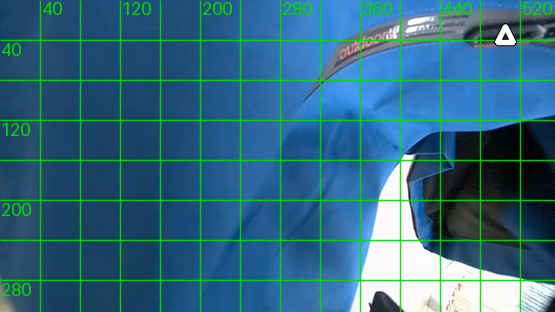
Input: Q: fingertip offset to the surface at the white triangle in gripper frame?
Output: The three-part move needed to put the fingertips on the surface at the white triangle is 11.2 centimeters right, 7.3 centimeters up and 6.9 centimeters forward.
